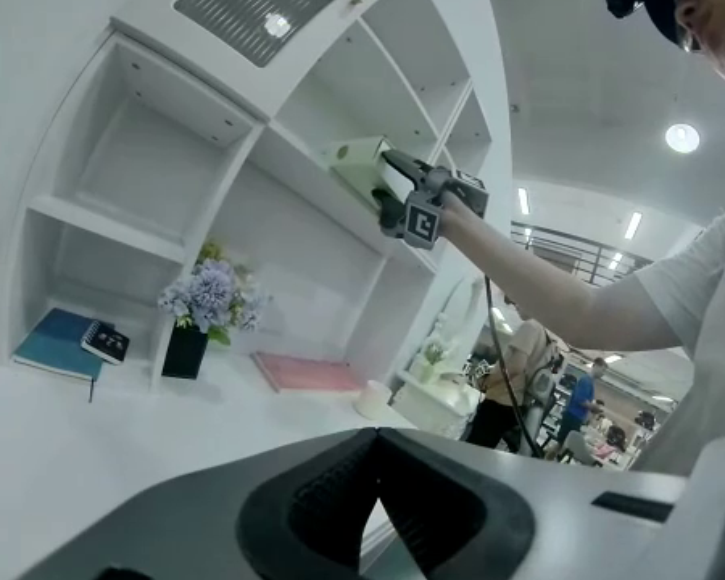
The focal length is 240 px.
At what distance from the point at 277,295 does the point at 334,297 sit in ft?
0.718

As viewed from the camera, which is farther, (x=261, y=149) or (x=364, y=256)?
(x=364, y=256)

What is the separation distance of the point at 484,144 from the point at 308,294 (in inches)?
35.62

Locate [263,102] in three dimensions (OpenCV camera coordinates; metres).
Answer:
(-0.154, -0.289, 0.317)

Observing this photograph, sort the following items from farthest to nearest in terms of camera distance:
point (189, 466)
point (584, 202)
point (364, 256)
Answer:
point (584, 202) → point (364, 256) → point (189, 466)

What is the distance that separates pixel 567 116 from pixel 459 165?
4650mm

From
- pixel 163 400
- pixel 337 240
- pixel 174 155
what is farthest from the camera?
pixel 337 240

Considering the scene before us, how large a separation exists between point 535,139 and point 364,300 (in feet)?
15.874

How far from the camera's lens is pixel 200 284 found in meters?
0.323

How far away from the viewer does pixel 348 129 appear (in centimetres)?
68.9

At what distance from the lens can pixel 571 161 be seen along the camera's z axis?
10.418 ft

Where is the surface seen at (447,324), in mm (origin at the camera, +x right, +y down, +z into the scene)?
(561, 227, 1543)

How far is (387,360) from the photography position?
861 millimetres

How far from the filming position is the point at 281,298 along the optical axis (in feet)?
2.394

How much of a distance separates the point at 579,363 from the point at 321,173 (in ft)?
14.818

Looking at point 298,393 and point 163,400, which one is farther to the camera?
point 298,393

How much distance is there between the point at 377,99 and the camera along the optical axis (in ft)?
1.878

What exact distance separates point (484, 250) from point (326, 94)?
0.643 m

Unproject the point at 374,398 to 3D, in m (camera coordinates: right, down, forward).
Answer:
(0.032, 0.313, 0.658)

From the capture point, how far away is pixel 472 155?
34.09 inches

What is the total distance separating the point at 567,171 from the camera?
3.241 metres

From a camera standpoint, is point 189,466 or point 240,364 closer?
point 189,466

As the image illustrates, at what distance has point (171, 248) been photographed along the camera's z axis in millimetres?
328
